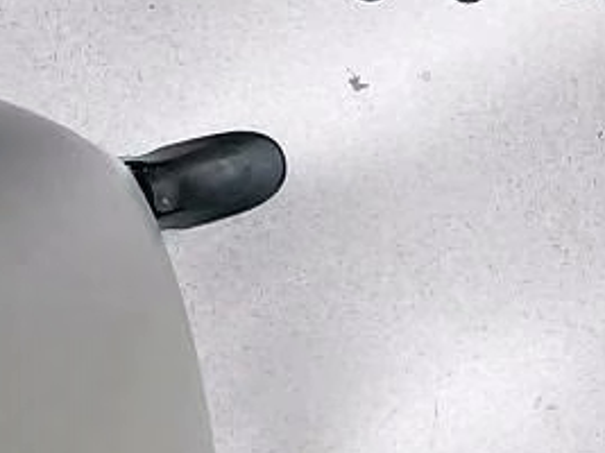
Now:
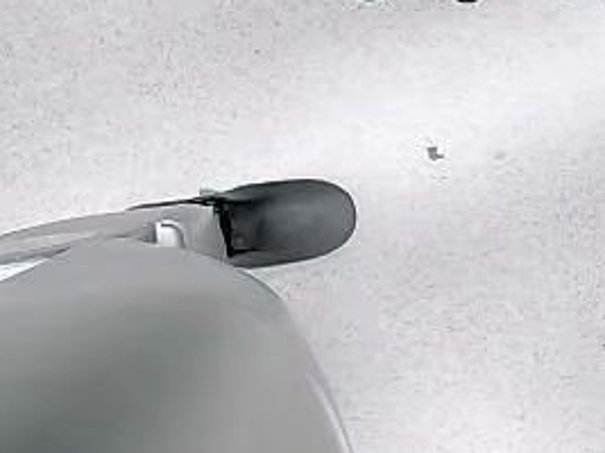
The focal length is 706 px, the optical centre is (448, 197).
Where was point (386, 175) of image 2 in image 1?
[312, 114]
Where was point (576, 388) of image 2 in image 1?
[534, 292]
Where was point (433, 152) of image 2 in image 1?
[353, 82]
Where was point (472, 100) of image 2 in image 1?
[384, 22]
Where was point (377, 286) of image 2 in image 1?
[319, 226]
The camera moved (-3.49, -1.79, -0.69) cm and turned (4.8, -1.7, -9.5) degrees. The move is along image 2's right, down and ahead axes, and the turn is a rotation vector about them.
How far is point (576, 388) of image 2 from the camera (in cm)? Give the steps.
Same point in image 1: (534, 292)
Lens distortion: small
Corrected for the turn = (534, 292) rotated by (-4.8, 1.7, 9.5) degrees = (535, 368)
Parallax in x = 535 - 576 = -41 px
Pixels from centre = 535 - 448 = 87 px
Depth = (focal length * move right - pixels from centre * move ahead) / parallax = (706 * (-3.49) - 87 * (-0.69)) / (-41) = (-2463.94 - (-60.03)) / (-41) = -2403.91 / (-41) = 58.6 cm
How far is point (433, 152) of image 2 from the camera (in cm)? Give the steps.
Same point in image 1: (353, 82)
Lens distortion: small
Corrected for the turn = (353, 82) rotated by (-4.8, 1.7, 9.5) degrees = (390, 130)
Parallax in x = 390 - 433 = -43 px
Pixels from centre = 390 - 448 = -58 px
Depth = (focal length * move right - pixels from centre * move ahead) / parallax = (706 * (-3.49) - (-58) * (-0.69)) / (-43) = (-2463.94 - 40.02) / (-43) = -2503.96 / (-43) = 58.2 cm
